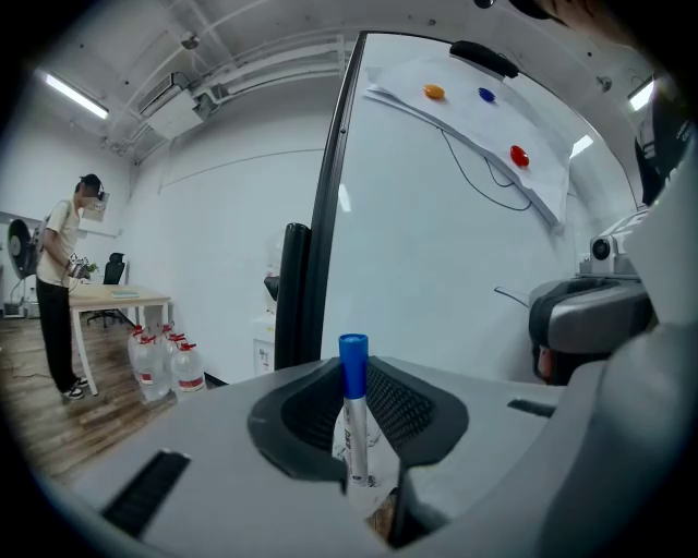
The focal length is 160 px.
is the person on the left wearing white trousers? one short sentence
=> No, the person's trousers are black.
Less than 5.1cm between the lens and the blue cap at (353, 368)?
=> no
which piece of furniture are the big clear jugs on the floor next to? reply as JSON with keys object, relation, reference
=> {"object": "clear jugs", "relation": "next to", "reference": "table"}
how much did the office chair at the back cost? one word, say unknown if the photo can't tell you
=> Unknown
